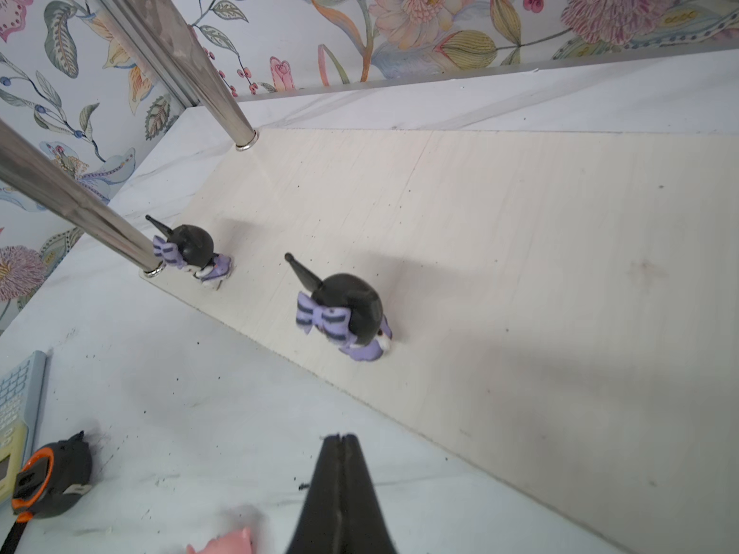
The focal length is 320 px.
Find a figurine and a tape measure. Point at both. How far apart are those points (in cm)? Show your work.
Figurine: at (185, 248), depth ≈ 23.0 cm
Tape measure: at (52, 480), depth ≈ 27.1 cm
Gap across the image ≈ 22.6 cm
Depth gap = 27.1 - 23.0 = 4.1 cm
Total distance = √(gap across the image² + depth gap²) = √(22.6² + 4.1²) = 23.0 cm
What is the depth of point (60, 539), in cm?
27.8
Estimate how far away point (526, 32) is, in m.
0.360
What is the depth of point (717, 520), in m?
0.108
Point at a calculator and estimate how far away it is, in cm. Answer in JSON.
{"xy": [2, 443], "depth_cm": 34.6}
